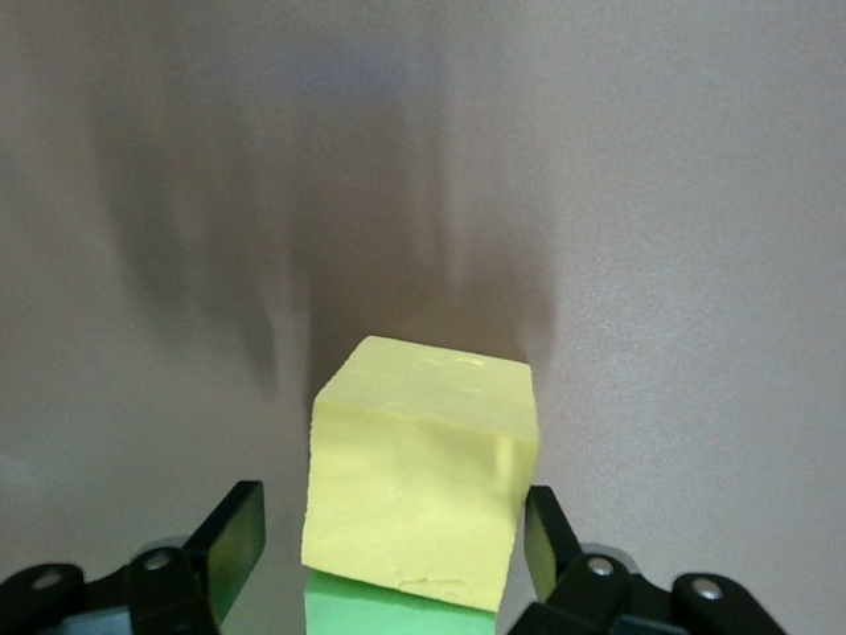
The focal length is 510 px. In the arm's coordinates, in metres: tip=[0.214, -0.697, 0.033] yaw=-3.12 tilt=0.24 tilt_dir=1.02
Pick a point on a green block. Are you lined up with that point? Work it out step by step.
Green block: pixel (390, 610)
Spot straight below the gripper: (394, 517)
Offset right in the picture ~ 0.003 m
Offset up in the picture ~ -0.014 m
Picture right, in the arm's axes = (cos(yaw), sin(yaw)) = (cos(-3.12), sin(-3.12)) = (-1.000, -0.022)
Picture up, in the arm's axes = (-sin(yaw), cos(yaw)) = (0.022, -1.000)
Move = offset right * picture right + offset up * picture up = 0.003 * (-1.000, -0.022) + (-0.014) * (0.022, -1.000) = (-0.003, 0.014) m
Goal = tip + move = (0.214, -0.697) + (-0.003, 0.014) = (0.211, -0.683) m
Distance to move = sqrt((-0.003)**2 + 0.014**2) = 0.014 m
Lined up (within 0.02 m)? 0.014 < 0.02, so yes
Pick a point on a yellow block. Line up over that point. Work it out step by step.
Yellow block: pixel (423, 483)
Spot straight below the gripper: (394, 517)
Offset right in the picture ~ 0.013 m
Offset up in the picture ~ 0.026 m
Picture right, in the arm's axes = (cos(yaw), sin(yaw)) = (cos(-3.12), sin(-3.12)) = (-1.000, -0.022)
Picture up, in the arm's axes = (-sin(yaw), cos(yaw)) = (0.022, -1.000)
Move = offset right * picture right + offset up * picture up = 0.013 * (-1.000, -0.022) + 0.026 * (0.022, -1.000) = (-0.012, -0.026) m
Goal = tip + move = (0.214, -0.697) + (-0.012, -0.026) = (0.202, -0.723) m
Distance to move = sqrt((-0.012)**2 + (-0.026)**2) = 0.029 m
Lined up to begin with (within 0.02 m)? 0.029 >= 0.02, so no
